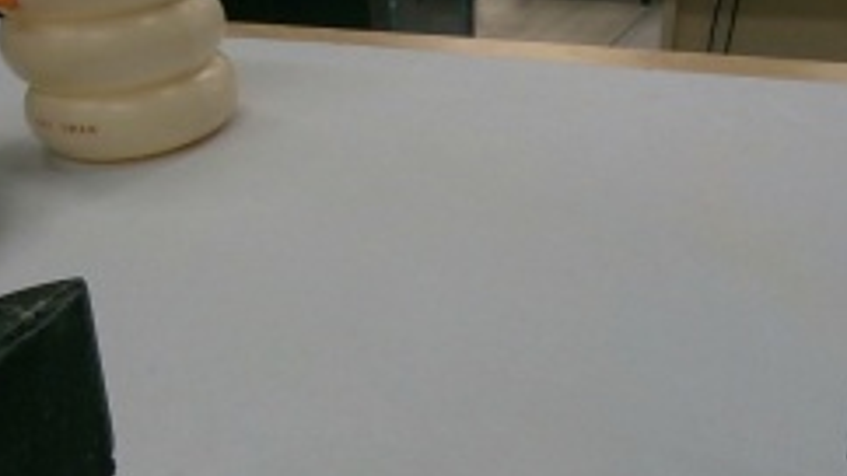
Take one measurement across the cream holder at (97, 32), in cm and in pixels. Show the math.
Actual span ≈ 9.8 cm
Endpoints: (1, 53), (220, 7)
Span in pixels = √((220 - 1)² + (53 - 7)²) = 224 px
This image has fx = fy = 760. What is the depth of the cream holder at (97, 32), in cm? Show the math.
Distance from the camera = focal length · actual span / span in pixels = 760 · 9.8 / 224 = 33.3 cm
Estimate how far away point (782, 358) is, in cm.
21.1
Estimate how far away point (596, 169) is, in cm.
31.8
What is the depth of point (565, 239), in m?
0.274
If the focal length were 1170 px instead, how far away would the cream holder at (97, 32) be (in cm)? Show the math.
Distance from the camera = focal length · actual span / span in pixels = 1170 · 9.8 / 224 = 51.2 cm
